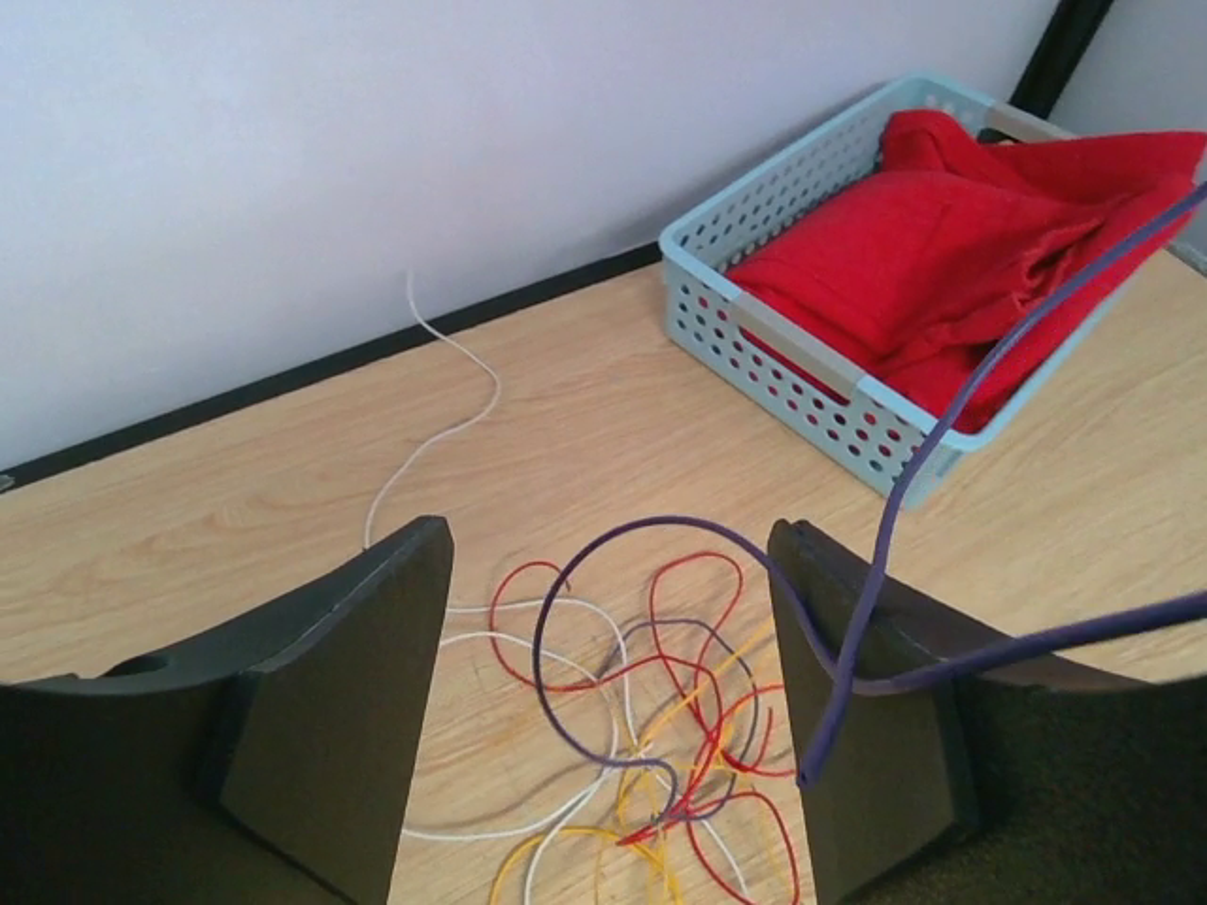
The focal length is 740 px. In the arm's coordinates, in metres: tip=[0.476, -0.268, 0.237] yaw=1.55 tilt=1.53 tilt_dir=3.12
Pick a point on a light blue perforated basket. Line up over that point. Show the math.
Light blue perforated basket: pixel (874, 432)
Going straight down, the gripper lands at: (583, 802)
Error right in the image ~ 0.152 m
Error up in the image ~ 0.174 m
Image right, in the arm's axes = (cos(yaw), sin(yaw)) = (cos(1.55), sin(1.55)) = (0.021, 1.000)
Image up, in the arm's axes = (-sin(yaw), cos(yaw)) = (-1.000, 0.021)
Move = error right * image right + error up * image up = 0.152 * (0.021, 1.000) + 0.174 * (-1.000, 0.021) = (-0.171, 0.156) m
Goal = tip + move = (0.476, -0.268) + (-0.171, 0.156) = (0.305, -0.112) m
Length of the move = sqrt((-0.171)**2 + 0.156**2) = 0.231 m
Lined up already (within 0.02 m)? 0.231 >= 0.02, so no
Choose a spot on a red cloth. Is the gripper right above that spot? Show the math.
Red cloth: pixel (911, 272)
Going straight down, the gripper lands at: (583, 802)
Error right in the image ~ 0.200 m
Error up in the image ~ 0.294 m
Image right, in the arm's axes = (cos(yaw), sin(yaw)) = (cos(1.55), sin(1.55)) = (0.021, 1.000)
Image up, in the arm's axes = (-sin(yaw), cos(yaw)) = (-1.000, 0.021)
Move = error right * image right + error up * image up = 0.200 * (0.021, 1.000) + 0.294 * (-1.000, 0.021) = (-0.290, 0.206) m
Goal = tip + move = (0.476, -0.268) + (-0.290, 0.206) = (0.186, -0.062) m
Length of the move = sqrt((-0.290)**2 + 0.206**2) = 0.356 m
Lined up (within 0.02 m)? 0.356 >= 0.02, so no
